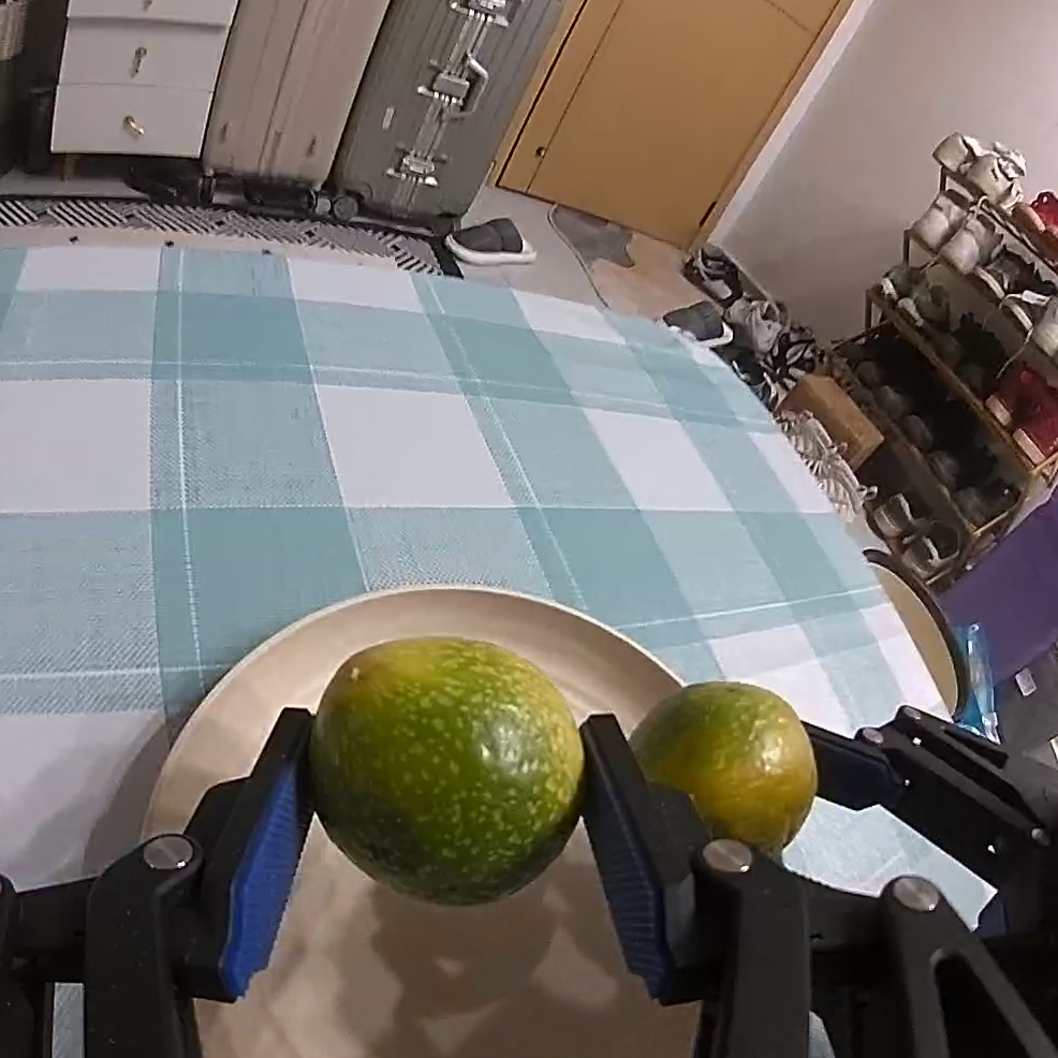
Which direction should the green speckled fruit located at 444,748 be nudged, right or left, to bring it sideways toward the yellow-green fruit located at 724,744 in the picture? right
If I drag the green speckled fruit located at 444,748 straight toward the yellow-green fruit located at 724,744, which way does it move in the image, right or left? right
